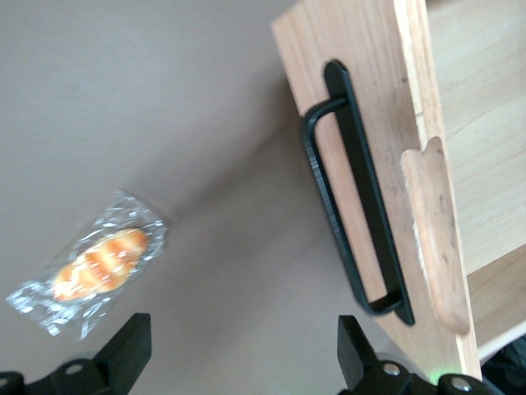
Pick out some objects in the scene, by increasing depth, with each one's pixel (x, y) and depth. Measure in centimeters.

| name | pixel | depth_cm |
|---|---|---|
| wooden drawer | [440, 85] | 28.7 |
| plastic wrapped bread | [79, 287] | 39.0 |

